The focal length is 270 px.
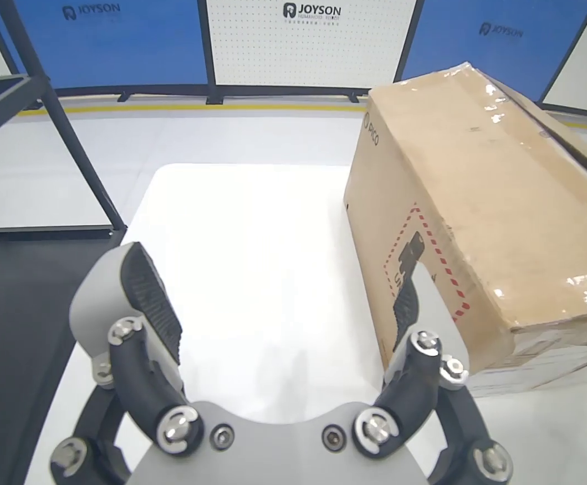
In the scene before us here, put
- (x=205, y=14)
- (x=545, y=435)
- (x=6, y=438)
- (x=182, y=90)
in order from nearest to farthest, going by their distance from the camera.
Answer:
(x=545, y=435) < (x=6, y=438) < (x=205, y=14) < (x=182, y=90)

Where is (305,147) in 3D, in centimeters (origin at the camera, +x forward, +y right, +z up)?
(179.7, 8.2, 63.7)

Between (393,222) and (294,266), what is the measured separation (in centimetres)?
14.3

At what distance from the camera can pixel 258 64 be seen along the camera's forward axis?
6.697ft

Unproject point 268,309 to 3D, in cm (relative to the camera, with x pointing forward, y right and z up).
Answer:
(30.4, -2.9, -7.8)

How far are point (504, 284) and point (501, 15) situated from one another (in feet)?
9.388

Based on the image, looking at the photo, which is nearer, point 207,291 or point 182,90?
point 207,291

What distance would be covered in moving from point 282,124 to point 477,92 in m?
1.896

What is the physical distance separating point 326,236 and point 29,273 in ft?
2.175

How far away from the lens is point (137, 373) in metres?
0.065

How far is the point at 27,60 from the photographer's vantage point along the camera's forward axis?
0.351 meters

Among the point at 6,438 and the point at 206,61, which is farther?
the point at 206,61

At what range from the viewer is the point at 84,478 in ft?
0.183

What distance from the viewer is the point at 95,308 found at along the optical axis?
0.247 feet

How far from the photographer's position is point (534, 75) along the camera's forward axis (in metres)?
2.245

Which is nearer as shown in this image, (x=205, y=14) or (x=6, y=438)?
(x=6, y=438)

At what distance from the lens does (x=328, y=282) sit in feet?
1.102

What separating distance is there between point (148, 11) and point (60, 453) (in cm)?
243.0

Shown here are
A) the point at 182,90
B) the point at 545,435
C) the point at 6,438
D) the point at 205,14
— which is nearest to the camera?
the point at 545,435

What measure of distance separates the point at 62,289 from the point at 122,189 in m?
1.031

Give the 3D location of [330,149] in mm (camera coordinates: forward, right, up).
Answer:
(1800, 243, 620)

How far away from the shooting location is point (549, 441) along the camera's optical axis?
0.227m

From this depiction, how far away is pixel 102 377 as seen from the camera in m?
0.076
